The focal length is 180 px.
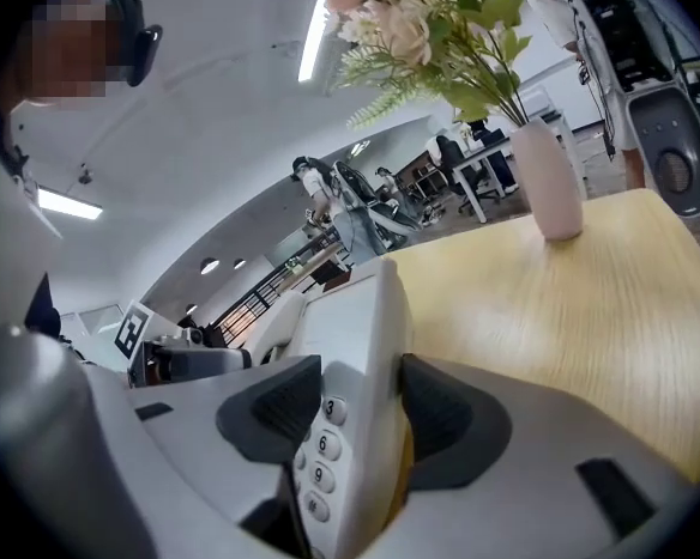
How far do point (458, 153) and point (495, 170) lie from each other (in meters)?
0.692

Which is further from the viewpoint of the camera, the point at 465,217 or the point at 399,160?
the point at 399,160

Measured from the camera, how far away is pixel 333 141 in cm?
312.7

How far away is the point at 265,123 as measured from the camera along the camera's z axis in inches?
104.29

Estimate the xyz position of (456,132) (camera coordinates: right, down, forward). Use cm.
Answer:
(311.9, -435.0, 389.1)

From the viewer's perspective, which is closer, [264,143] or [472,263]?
[472,263]

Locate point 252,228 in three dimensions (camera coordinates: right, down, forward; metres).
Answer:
(-3.486, -1.792, 5.887)

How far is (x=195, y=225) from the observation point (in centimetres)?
249.3

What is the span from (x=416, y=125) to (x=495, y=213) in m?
5.055

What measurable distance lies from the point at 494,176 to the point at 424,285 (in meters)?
2.761

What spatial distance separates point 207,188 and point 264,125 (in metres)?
1.628

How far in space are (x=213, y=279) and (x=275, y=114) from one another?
601.0cm

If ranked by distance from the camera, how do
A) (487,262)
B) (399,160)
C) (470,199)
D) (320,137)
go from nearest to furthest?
(487,262)
(470,199)
(320,137)
(399,160)

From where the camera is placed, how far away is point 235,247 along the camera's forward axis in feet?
19.100

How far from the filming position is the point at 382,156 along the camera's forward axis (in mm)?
6346

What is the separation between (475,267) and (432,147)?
8.175 feet

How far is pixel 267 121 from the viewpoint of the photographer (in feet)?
8.706

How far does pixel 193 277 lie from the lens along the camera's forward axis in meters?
5.467

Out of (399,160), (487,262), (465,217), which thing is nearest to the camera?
(487,262)

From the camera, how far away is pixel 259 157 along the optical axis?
2.713 meters

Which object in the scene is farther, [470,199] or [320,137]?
[320,137]

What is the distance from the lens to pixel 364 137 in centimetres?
333.3

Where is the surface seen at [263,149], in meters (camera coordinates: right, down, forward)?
(-1.638, -2.382, 2.712)
